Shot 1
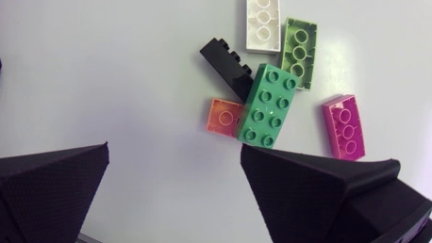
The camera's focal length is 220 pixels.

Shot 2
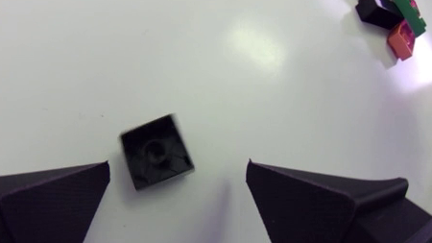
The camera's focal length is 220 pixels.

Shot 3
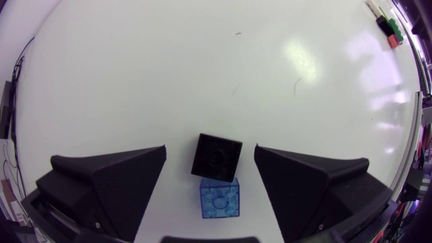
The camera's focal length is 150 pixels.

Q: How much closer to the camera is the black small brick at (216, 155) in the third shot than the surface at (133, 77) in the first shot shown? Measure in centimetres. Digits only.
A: 12.1
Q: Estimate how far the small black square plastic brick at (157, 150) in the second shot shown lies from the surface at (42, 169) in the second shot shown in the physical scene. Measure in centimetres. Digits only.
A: 9.1
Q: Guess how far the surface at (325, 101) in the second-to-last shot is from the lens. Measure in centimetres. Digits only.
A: 15.3
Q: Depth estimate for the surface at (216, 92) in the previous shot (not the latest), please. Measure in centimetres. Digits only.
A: 14.0
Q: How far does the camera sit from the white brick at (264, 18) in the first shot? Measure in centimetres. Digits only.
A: 17.7
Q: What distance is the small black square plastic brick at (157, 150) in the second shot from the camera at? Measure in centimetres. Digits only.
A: 10.9
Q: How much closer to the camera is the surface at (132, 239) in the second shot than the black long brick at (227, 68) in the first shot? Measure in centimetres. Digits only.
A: 6.0
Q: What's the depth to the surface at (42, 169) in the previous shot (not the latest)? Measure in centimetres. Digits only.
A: 11.4
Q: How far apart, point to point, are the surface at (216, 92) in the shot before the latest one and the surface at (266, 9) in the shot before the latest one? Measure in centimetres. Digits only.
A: 8.3
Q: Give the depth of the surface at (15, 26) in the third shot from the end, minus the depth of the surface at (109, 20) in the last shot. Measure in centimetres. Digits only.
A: 9.8
